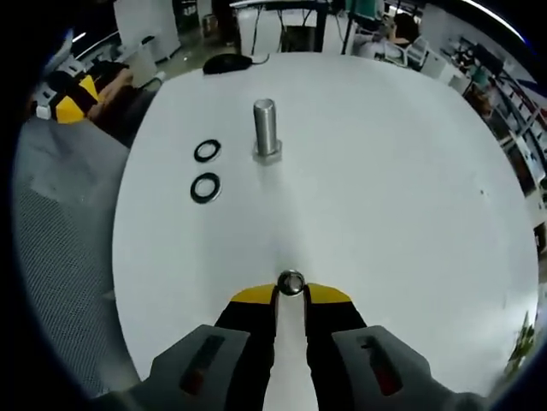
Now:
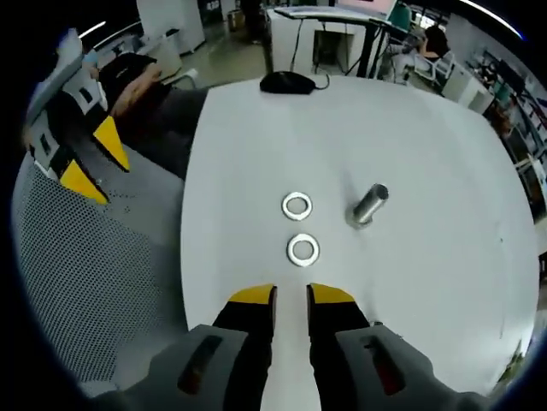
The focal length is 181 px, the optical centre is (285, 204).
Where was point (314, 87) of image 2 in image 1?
[251, 63]
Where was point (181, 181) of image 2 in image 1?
[128, 153]
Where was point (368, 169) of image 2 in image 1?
[291, 116]
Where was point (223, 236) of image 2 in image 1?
[148, 188]
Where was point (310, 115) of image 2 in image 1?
[242, 84]
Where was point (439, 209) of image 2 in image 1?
[386, 149]
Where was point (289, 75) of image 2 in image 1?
[230, 57]
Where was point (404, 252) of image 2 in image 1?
[335, 189]
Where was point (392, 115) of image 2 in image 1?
[331, 76]
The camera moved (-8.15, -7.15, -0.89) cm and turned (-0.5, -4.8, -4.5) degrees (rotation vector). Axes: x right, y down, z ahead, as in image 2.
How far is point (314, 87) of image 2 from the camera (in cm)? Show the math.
Match in image 1: (251, 63)
Lens distortion: too large to triangulate
Depth by eye ≈ 30.5 cm
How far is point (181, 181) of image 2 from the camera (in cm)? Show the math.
Match in image 1: (128, 153)
Lens distortion: too large to triangulate
Depth by eye ≈ 23.5 cm
